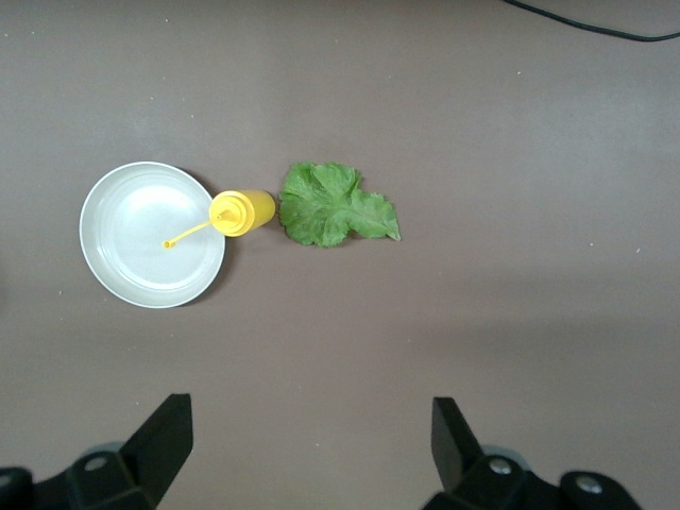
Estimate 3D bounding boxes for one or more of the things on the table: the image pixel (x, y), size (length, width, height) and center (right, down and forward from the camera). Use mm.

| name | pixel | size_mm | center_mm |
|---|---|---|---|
| yellow squeeze bottle | [232, 213] | [99, 45, 154] | [-130, -48, 490] |
| green lettuce leaf | [320, 205] | [157, 108, 24] | [-2, -67, 548] |

